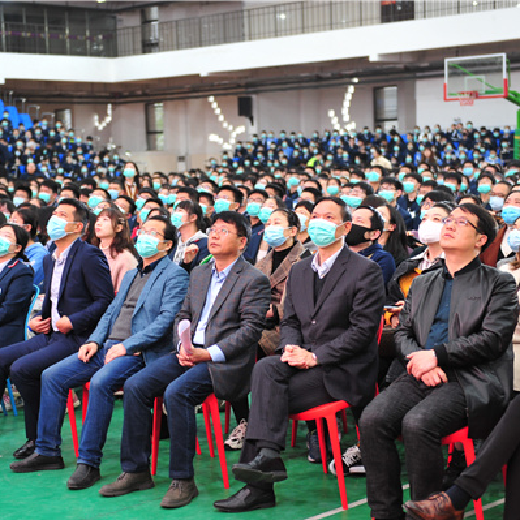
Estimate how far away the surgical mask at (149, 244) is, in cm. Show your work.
Edges: (134, 245), (158, 245)
Physical size ≈ 11.9 cm
Size in the image = 158 - 134 = 24 px
Focal length ≈ 1210 px
Distance = focal length × physical size / size in the image = 1210 × 11.9 / 24 = 600.0 cm
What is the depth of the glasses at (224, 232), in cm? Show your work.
Edges: (208, 231), (236, 234)
Physical size ≈ 14.1 cm
Size in the image = √((236 - 208)² + (234 - 231)²) = 28 px
Distance = focal length × physical size / size in the image = 1210 × 14.1 / 28 = 609.3 cm
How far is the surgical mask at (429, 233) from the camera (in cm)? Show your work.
Edges: (418, 231), (440, 231)
Physical size ≈ 11.5 cm
Size in the image = 440 - 418 = 22 px
Distance = focal length × physical size / size in the image = 1210 × 11.5 / 22 = 632.5 cm
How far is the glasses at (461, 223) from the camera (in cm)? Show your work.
Edges: (441, 221), (477, 227)
Physical size ≈ 14.5 cm
Size in the image = √((477 - 441)² + (227 - 221)²) = 36 px
Distance = focal length × physical size / size in the image = 1210 × 14.5 / 36 = 487.4 cm
